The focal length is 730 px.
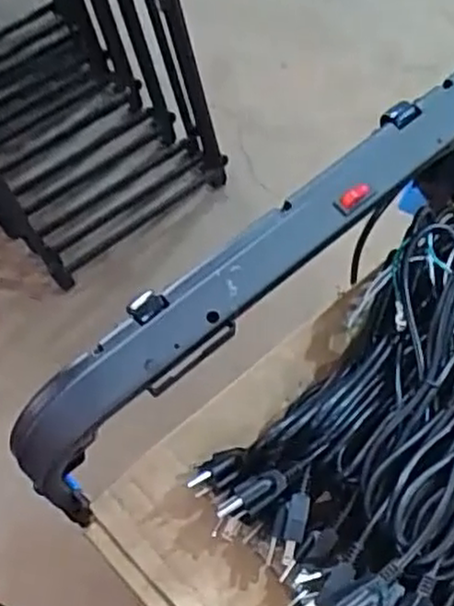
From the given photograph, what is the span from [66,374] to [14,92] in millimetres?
1809

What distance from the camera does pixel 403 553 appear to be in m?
0.444

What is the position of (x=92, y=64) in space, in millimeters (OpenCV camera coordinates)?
(-342, -609, 2115)

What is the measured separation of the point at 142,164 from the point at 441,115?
141.7 centimetres

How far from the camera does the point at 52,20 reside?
2181mm

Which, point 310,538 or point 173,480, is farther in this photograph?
point 173,480

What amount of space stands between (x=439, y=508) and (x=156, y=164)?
1.539 m

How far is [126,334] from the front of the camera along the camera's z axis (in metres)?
0.475

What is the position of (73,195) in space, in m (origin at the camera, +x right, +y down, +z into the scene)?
(-0.362, -0.244, 1.878)

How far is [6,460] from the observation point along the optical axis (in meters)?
1.669

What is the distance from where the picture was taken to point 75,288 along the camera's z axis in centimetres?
176.8

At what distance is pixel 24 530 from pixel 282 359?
122.0 centimetres

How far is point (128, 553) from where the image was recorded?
1.767ft

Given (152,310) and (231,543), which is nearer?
(152,310)

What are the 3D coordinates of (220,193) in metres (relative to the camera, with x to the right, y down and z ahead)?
(-0.009, -0.254, 1.855)

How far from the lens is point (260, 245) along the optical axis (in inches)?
19.83

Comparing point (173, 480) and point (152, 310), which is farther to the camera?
point (173, 480)

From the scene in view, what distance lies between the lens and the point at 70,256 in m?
1.822

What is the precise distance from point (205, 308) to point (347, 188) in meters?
0.133

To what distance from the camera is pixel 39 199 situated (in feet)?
6.151

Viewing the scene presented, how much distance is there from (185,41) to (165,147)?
0.823 ft
